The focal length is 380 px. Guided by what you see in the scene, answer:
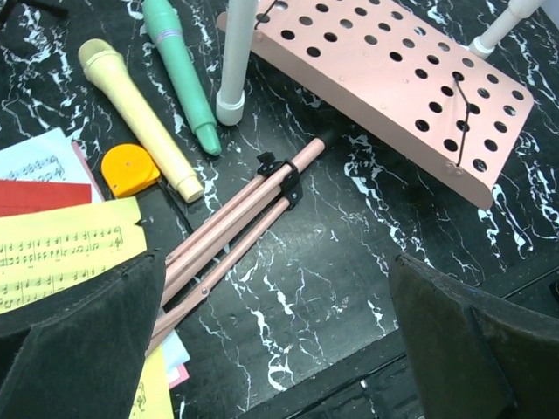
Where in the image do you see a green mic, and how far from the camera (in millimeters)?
(180, 74), 475 millimeters

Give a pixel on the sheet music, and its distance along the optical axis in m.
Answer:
[23, 257], 0.390 m

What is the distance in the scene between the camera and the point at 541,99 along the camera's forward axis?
62.1cm

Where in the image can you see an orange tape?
(129,168)

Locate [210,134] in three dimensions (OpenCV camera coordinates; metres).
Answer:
(-0.084, -0.091, 0.462)

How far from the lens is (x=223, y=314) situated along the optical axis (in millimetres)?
415

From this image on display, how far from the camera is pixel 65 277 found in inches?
15.54

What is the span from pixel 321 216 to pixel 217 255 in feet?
0.456

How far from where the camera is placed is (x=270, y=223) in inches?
17.62

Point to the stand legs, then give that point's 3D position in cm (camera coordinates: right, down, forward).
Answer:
(237, 223), at (-4.7, 1.5, 41.9)

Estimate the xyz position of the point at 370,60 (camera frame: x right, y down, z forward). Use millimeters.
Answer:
(124, -203, 514)

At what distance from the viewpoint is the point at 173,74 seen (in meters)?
0.478

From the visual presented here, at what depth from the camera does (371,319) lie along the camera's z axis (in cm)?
44.3

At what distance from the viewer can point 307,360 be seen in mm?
414

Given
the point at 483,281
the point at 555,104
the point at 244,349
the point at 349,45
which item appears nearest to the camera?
the point at 244,349

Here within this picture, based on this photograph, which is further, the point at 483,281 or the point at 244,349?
the point at 483,281

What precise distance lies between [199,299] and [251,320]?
63mm

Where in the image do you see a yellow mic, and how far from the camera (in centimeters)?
(141,118), 44.3 centimeters

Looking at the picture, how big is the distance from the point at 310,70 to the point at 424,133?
0.163m

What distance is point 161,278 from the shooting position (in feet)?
0.484

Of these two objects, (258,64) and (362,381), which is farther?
(258,64)

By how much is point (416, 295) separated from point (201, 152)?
0.399 meters
